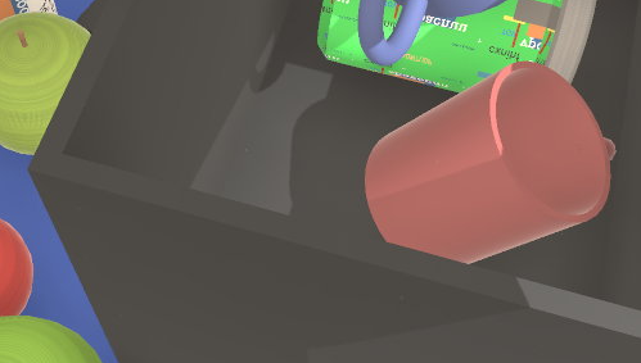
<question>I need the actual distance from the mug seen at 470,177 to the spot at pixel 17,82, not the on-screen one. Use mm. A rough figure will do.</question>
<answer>205 millimeters</answer>
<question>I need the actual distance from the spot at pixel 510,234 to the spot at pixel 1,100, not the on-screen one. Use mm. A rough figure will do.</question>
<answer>230 millimeters</answer>
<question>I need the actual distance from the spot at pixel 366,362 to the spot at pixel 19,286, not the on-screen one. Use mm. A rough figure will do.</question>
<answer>187 millimeters</answer>
